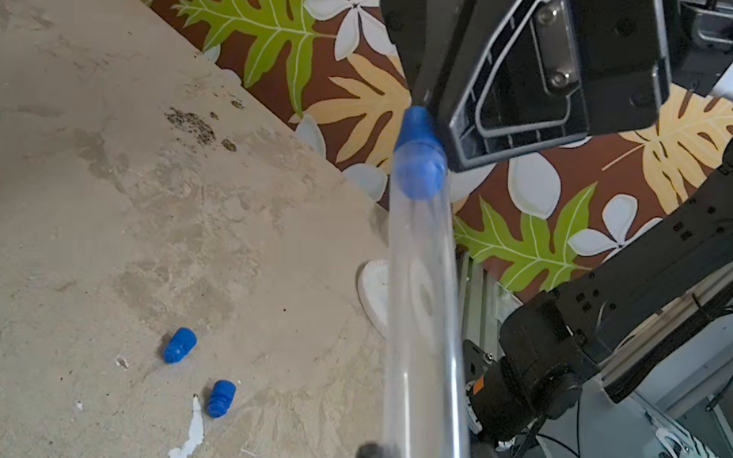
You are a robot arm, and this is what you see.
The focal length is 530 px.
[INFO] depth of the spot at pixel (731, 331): 0.75 m.
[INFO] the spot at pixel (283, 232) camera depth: 0.59 m.
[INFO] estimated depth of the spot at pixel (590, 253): 0.77 m.
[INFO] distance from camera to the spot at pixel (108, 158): 0.50 m.
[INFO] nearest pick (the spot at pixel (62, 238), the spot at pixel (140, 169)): The spot at pixel (62, 238).
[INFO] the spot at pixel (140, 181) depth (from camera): 0.50 m.
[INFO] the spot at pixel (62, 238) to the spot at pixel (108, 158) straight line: 0.10 m.
